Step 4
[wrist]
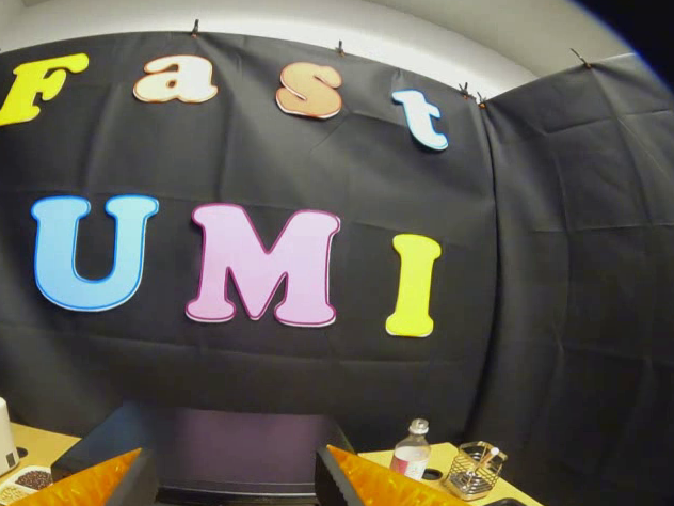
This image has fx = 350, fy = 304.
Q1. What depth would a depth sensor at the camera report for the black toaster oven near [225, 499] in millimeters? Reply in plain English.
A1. The camera depth at the black toaster oven near [225, 499] is 217 millimeters.

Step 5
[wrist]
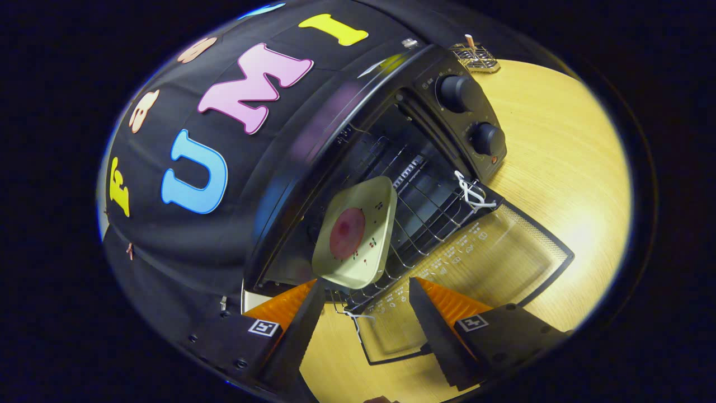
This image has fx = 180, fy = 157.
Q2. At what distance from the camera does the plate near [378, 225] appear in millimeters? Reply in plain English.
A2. The plate near [378, 225] is at a depth of 190 millimeters.

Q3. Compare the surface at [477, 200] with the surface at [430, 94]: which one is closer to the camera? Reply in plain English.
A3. Comparing the surface at [477, 200] with the surface at [430, 94], the nearer to the camera is the surface at [430, 94].

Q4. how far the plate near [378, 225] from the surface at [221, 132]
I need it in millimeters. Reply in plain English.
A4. The surface at [221, 132] lies at a distance from the plate near [378, 225] of about 638 millimeters.

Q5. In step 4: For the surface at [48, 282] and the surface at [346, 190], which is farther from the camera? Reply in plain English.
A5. Of the pair the surface at [48, 282] and the surface at [346, 190], the one farther out is the surface at [346, 190].

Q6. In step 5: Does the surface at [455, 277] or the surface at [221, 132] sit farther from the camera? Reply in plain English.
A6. Between the surface at [455, 277] and the surface at [221, 132], the one lying at greater depth is the surface at [221, 132].

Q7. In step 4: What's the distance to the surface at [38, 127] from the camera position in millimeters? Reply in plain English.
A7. The surface at [38, 127] lies at roughly 664 millimeters from the camera.

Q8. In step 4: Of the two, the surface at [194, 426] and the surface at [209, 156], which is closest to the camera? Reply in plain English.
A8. Comparing how far the surface at [194, 426] and the surface at [209, 156] are from the camera, the nearer is the surface at [194, 426].

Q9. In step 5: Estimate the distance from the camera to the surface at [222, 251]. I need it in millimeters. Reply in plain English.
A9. From the lens, the surface at [222, 251] is about 615 millimeters away.

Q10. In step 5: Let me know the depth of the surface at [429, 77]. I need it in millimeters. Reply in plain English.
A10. The surface at [429, 77] sits 87 millimeters from the camera.

